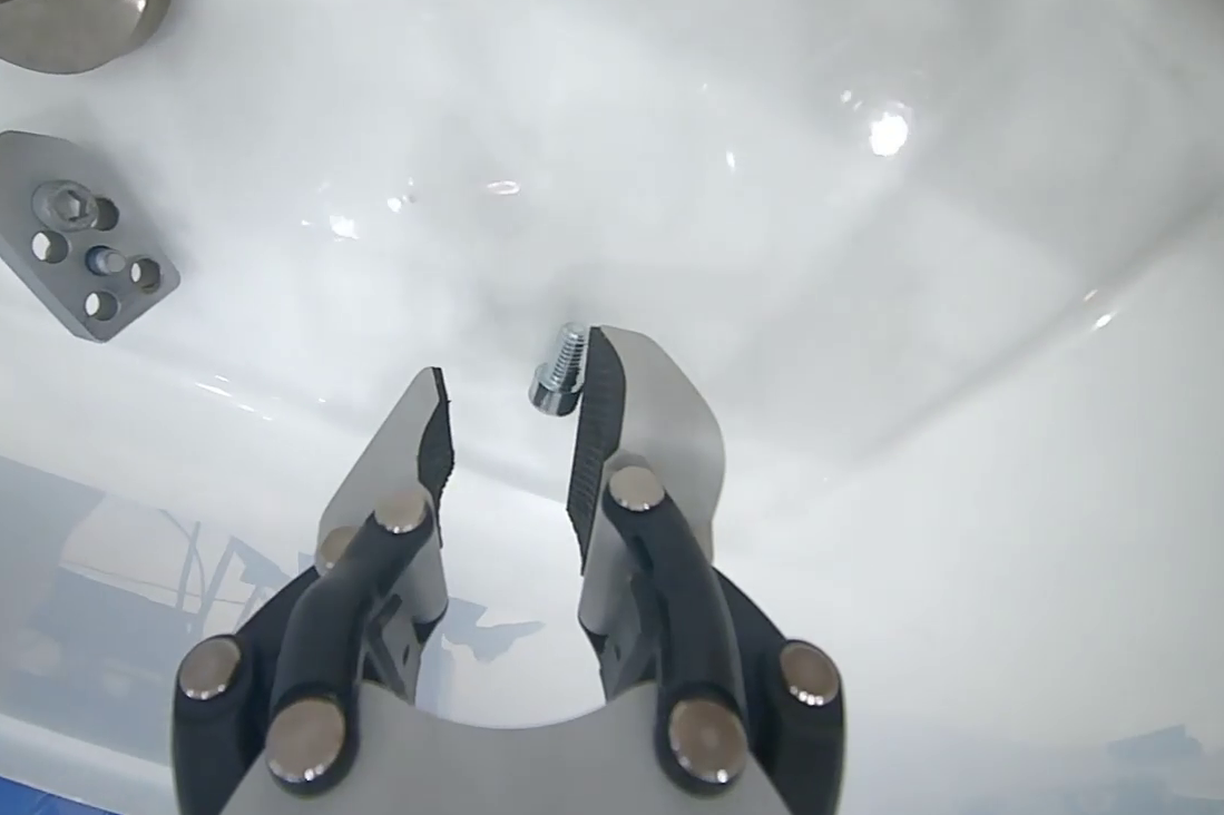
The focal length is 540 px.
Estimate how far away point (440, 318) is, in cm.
14.0
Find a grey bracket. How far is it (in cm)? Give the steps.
Location: (40, 203)
Endpoints: (10, 266), (104, 179)
Apparent span = √((104 - 10)² + (266 - 179)²) = 128 px
Actual span ≈ 2.8 cm
Depth = focal length · actual span / apparent span = 540 · 2.8 / 128 = 11.8 cm
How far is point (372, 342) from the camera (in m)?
0.149
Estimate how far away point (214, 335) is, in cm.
15.5
